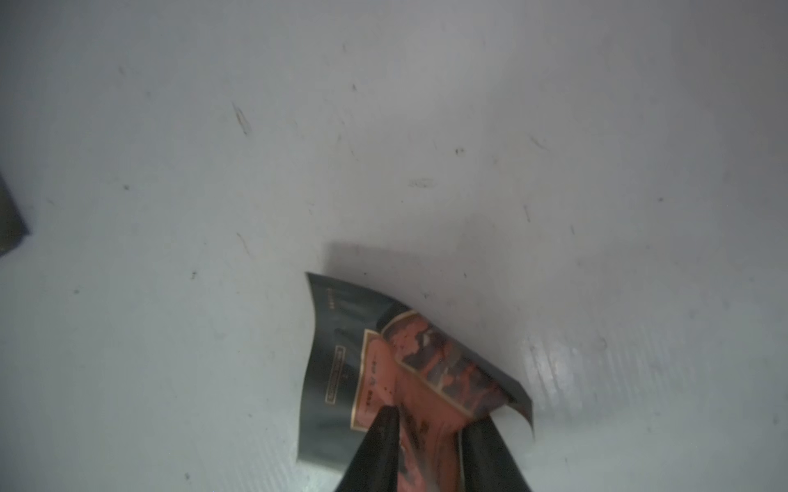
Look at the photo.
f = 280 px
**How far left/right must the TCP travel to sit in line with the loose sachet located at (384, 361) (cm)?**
left: 1.1

